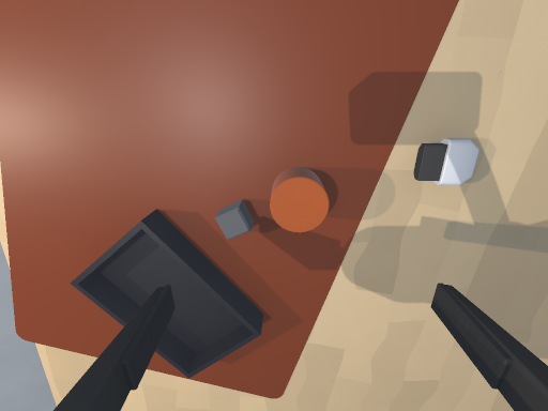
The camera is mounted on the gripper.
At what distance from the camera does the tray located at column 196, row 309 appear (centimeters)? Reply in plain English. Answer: In camera coordinates, the tray located at column 196, row 309 has a depth of 21.1 cm.
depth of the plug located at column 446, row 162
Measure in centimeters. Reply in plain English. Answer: Looking through the camera, the plug located at column 446, row 162 is about 15.5 cm away.
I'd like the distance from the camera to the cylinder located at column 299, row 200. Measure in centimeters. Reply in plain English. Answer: Relative to the camera, the cylinder located at column 299, row 200 sits at a depth of 14.7 cm.
